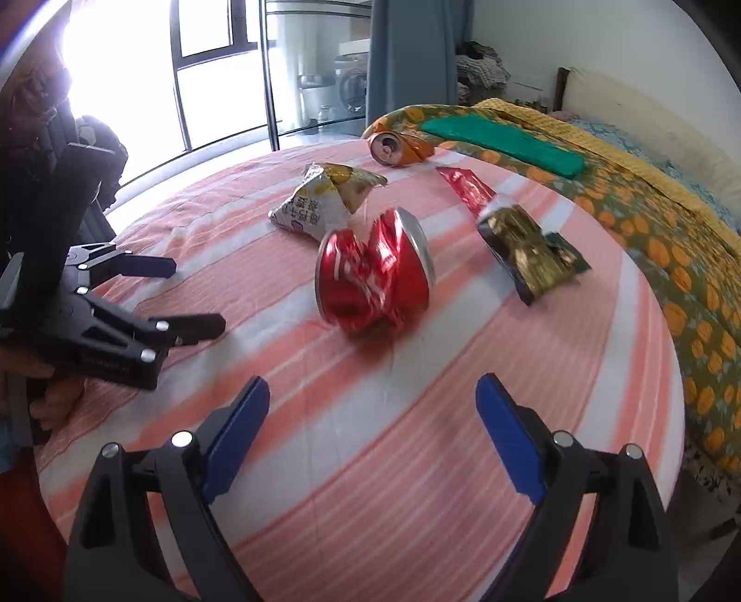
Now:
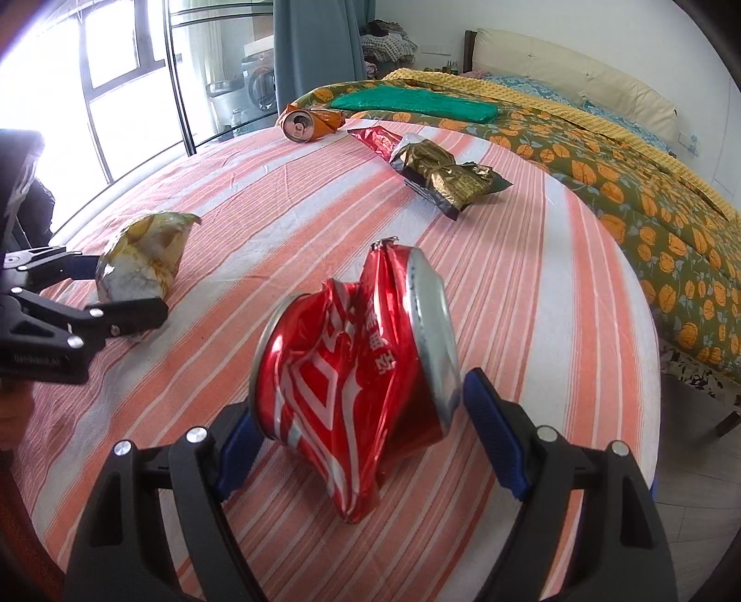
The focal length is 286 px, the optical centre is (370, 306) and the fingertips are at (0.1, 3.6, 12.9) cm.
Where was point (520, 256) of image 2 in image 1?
[582, 353]
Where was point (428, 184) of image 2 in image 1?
[510, 258]
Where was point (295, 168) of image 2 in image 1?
[377, 198]
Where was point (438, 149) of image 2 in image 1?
[526, 219]
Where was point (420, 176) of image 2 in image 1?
[505, 247]
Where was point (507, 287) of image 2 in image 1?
[563, 387]
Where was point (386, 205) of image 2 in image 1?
[463, 270]
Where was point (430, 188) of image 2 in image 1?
[511, 264]
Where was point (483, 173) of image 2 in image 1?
[568, 259]
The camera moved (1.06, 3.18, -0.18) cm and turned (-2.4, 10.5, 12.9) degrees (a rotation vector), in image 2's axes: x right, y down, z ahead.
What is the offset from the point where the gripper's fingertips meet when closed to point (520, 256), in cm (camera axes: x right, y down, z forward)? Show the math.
Same point in image 1: (582, 353)
Lens distortion: too large to triangulate
Estimated depth ≈ 17.4 cm
Right of the camera ≈ 10.3 cm
Down from the camera ≈ -3.4 cm
From the fingertips = (right, down, depth) - fingertips = (10.3, -3.4, 17.4) - (0.1, 3.6, 12.9) = (10.2, -7.0, 4.5) cm
Between the fingers? no
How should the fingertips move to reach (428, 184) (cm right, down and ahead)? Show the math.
Same point in image 1: (510, 258)
Lens distortion: too large to triangulate
Estimated depth ≈ 19.4 cm
Right of the camera ≈ 4.3 cm
Down from the camera ≈ -9.1 cm
From the fingertips = (right, down, depth) - fingertips = (4.3, -9.1, 19.4) - (0.1, 3.6, 12.9) = (4.2, -12.7, 6.5) cm
Between the fingers? no
